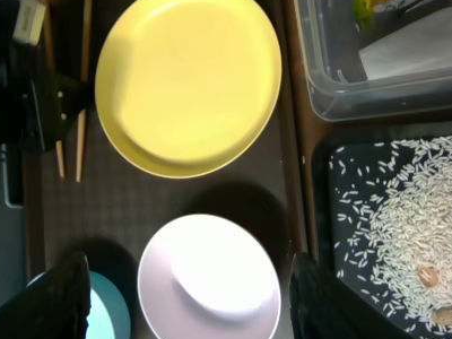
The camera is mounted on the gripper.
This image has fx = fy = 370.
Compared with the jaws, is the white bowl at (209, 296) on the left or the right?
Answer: right
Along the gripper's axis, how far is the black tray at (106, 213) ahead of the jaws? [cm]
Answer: 24.9
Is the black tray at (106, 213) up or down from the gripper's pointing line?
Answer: down
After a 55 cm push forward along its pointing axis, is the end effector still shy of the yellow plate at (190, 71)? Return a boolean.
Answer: false
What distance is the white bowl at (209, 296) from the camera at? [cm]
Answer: 32.8
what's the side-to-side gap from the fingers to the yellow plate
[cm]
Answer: right by 0.3
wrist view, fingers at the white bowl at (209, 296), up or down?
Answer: down
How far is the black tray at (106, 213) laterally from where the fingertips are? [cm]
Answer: left by 8.4
